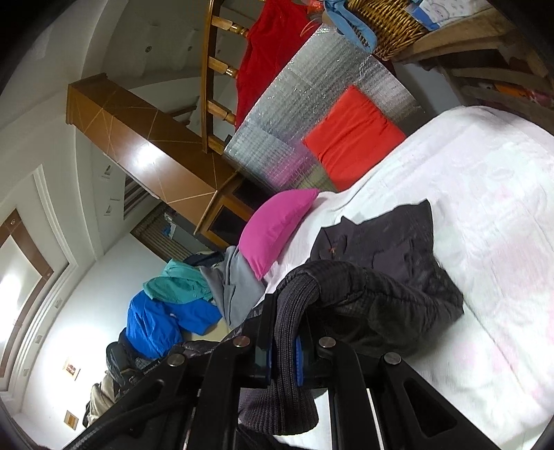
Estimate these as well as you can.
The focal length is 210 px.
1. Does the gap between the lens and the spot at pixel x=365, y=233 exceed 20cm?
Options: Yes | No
Yes
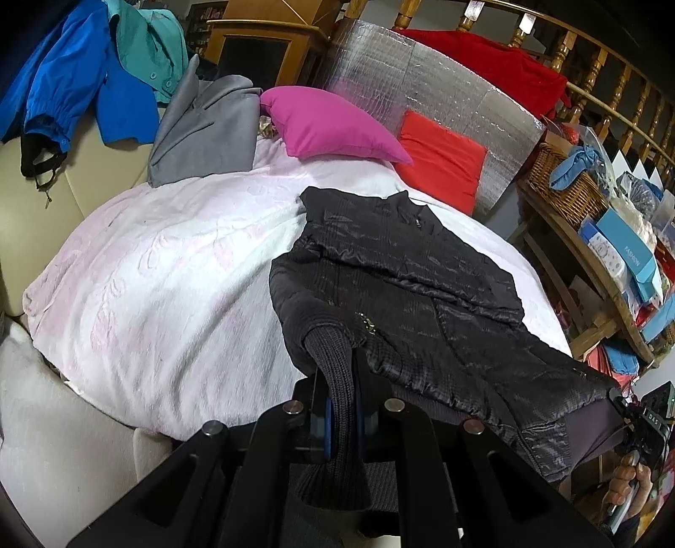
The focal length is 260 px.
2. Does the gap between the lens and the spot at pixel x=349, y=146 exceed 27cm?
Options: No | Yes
Yes
